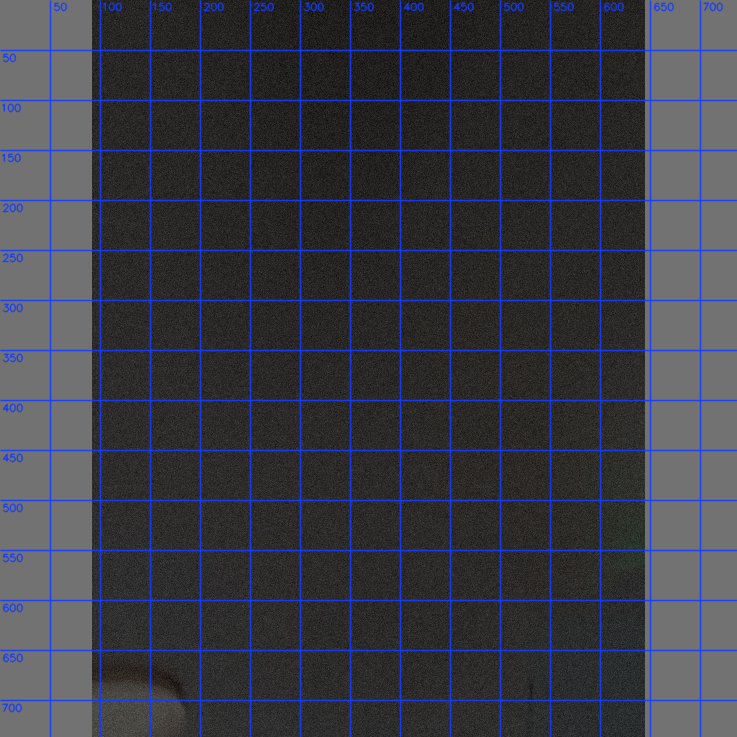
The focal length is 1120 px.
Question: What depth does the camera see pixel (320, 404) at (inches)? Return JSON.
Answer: {"estimate_in": 25.4}

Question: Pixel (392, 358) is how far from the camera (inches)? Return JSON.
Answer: {"estimate_in": 24.9}

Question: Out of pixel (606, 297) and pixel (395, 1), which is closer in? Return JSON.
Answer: {"estimate": "pixel (395, 1)"}

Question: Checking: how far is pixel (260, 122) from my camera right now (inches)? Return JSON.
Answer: {"estimate_in": 19.2}

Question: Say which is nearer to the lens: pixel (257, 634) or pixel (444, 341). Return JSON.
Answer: {"estimate": "pixel (444, 341)"}

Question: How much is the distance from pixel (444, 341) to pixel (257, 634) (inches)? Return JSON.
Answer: {"estimate_in": 13.2}

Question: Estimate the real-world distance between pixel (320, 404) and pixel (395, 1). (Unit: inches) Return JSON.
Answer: {"estimate_in": 9.9}

